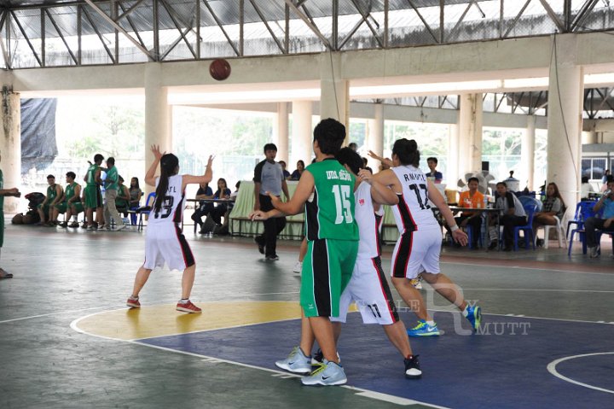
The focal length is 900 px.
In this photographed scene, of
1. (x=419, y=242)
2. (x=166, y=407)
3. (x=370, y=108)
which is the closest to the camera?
(x=166, y=407)

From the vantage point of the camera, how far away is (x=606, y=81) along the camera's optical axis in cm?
2709

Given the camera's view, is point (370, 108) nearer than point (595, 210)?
No

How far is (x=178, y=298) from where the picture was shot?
11.0 m

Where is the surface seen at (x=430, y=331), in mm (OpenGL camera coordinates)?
(1156, -1192, -8445)

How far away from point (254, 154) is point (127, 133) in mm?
11330

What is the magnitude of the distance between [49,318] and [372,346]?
350 cm

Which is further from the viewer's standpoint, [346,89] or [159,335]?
[346,89]

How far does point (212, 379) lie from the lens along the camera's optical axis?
6516 millimetres

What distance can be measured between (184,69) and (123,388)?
22.4 metres

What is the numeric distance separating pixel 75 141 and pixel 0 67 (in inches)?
1594

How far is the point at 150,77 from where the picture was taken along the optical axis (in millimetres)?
28234

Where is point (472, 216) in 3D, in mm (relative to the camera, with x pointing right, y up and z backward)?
(3500, -253, -19094)

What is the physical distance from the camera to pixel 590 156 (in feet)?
154

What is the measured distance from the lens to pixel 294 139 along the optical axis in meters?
37.1

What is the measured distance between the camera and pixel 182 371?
6.75 meters

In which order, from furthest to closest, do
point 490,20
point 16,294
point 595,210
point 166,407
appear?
point 490,20 → point 595,210 → point 16,294 → point 166,407

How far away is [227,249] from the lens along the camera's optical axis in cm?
1834

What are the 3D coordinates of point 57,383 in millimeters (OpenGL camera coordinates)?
(-1760, -1264, -6352)

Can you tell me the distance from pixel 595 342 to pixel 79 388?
4.61 meters

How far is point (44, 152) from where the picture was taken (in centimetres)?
3919

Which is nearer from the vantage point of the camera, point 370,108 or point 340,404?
point 340,404

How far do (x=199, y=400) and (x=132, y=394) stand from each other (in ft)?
1.64
